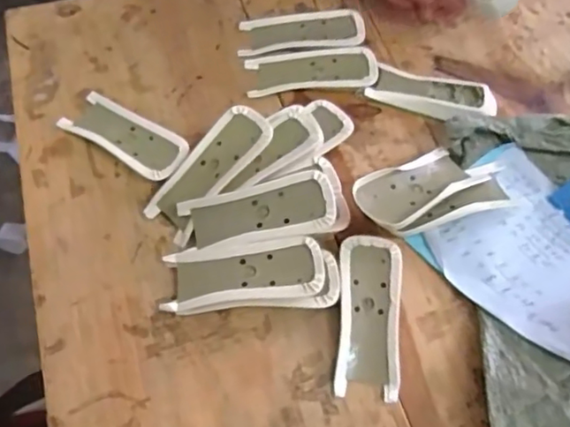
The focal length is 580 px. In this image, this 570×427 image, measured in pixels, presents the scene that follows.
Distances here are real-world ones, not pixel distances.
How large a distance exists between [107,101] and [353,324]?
28.6cm

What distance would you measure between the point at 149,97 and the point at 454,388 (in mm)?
350

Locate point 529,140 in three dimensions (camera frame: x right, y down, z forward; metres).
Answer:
(0.207, -0.062, 0.502)

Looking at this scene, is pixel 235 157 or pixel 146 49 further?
pixel 146 49

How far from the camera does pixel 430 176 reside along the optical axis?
46.8 centimetres

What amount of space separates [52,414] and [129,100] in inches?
10.86

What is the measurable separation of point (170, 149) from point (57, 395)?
0.679 feet

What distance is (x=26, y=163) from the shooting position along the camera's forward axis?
1.539ft

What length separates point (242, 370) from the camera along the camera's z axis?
403 mm

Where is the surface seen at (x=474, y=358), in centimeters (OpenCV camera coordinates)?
(13.6, 10.5, 42.5)

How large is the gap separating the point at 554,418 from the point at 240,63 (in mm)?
386

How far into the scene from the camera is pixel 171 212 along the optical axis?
0.450m

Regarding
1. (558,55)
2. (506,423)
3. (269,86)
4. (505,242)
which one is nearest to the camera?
(506,423)

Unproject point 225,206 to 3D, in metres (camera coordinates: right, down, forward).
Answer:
(-0.045, -0.005, 0.435)

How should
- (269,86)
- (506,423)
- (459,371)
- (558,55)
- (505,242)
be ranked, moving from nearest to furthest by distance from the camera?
(506,423)
(459,371)
(505,242)
(269,86)
(558,55)

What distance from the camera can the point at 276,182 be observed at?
0.432m

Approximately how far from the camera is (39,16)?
21.55 inches

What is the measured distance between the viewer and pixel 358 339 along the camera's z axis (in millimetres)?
422

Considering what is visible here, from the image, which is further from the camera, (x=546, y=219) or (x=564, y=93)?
(x=564, y=93)

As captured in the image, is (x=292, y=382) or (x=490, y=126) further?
(x=490, y=126)

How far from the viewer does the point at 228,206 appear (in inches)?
17.13

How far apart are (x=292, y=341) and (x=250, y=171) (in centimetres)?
13.4

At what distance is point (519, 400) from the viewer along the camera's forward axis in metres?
0.384
